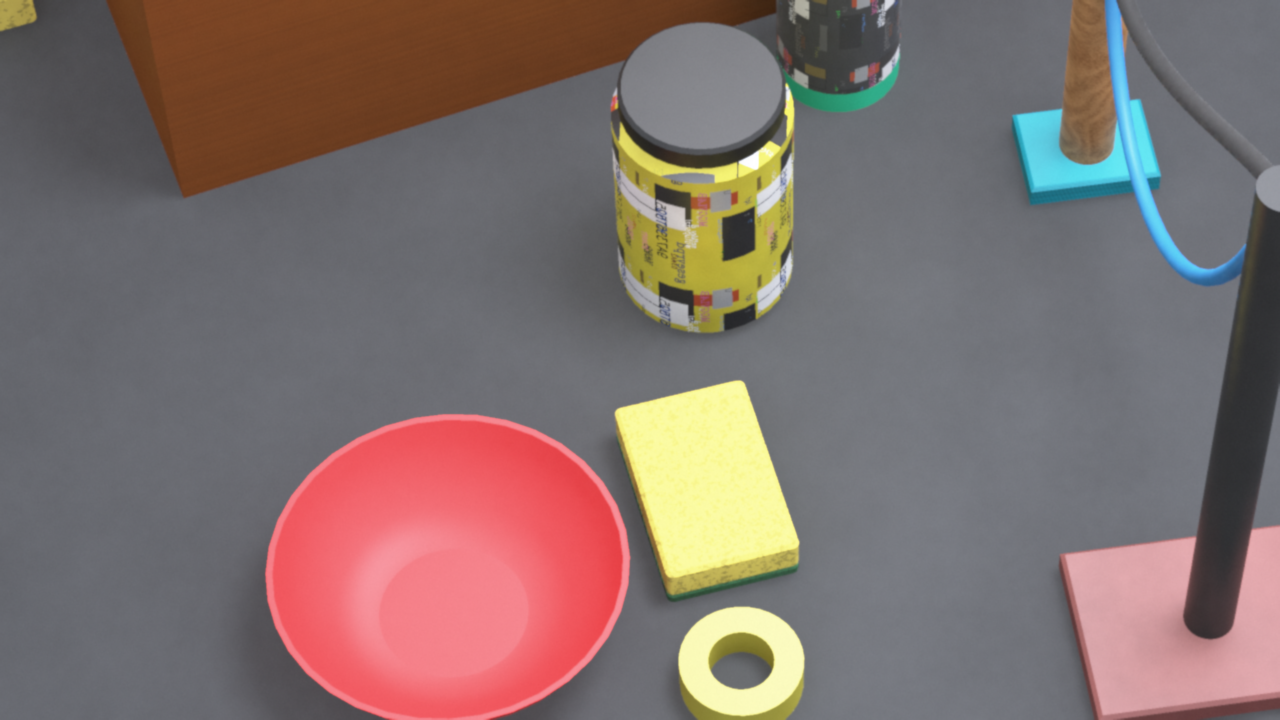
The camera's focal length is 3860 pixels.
For the jar at column 703, row 177, the width is 0.09 m.
From the image, the width of the sponge at column 706, row 491 is estimated at 0.07 m.
The distance from the camera to the sponge at column 706, row 491 is 1.89 m.
Between the sponge at column 706, row 491 and the bowl at column 447, row 569, the distance is 0.13 m.
